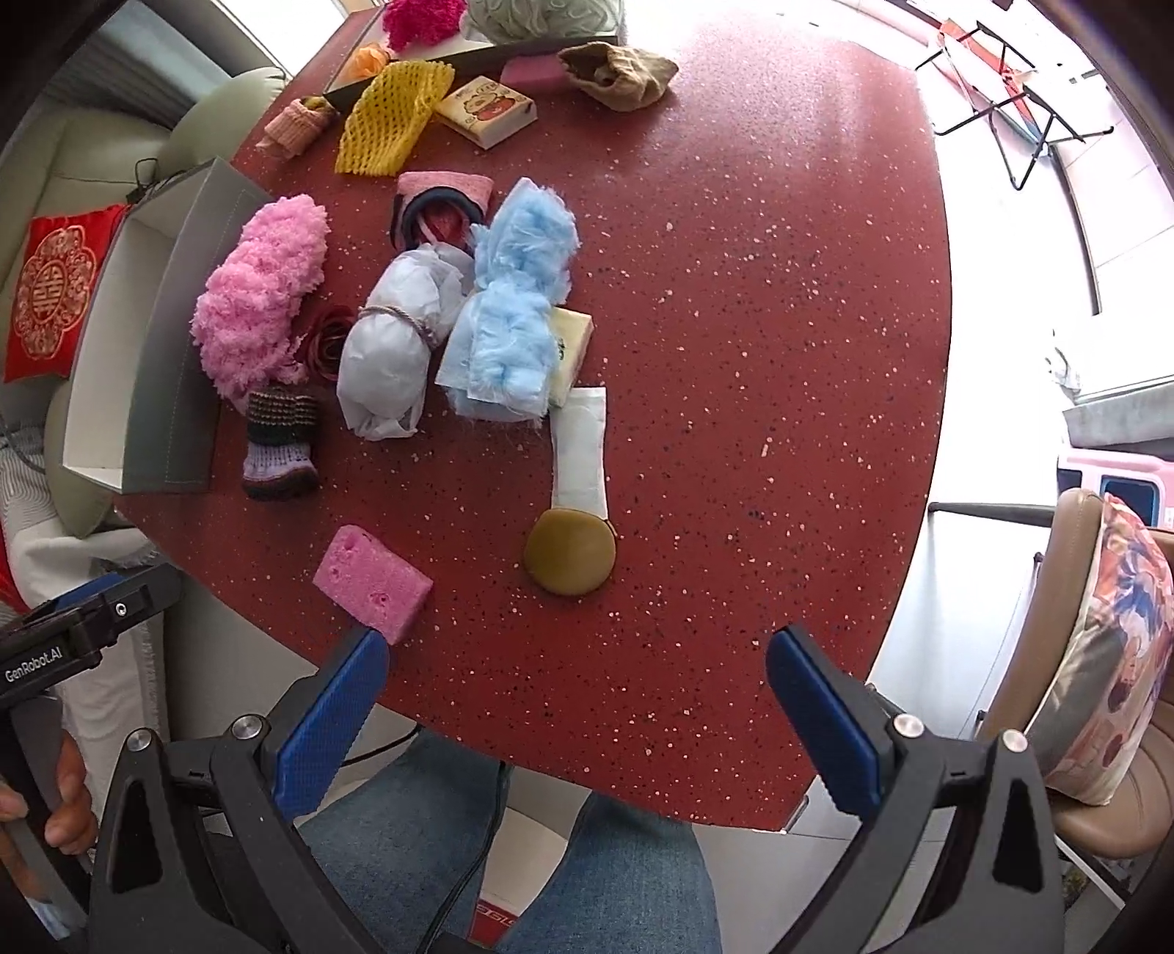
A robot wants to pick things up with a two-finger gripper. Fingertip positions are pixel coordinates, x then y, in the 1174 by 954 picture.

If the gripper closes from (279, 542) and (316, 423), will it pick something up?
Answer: No

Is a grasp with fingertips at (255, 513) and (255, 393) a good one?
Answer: No

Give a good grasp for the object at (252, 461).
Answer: [[284, 386], [290, 510]]

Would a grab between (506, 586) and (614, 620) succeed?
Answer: No

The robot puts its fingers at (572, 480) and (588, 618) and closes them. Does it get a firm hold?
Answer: Yes

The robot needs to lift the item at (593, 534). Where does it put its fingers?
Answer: [[529, 503], [613, 597]]

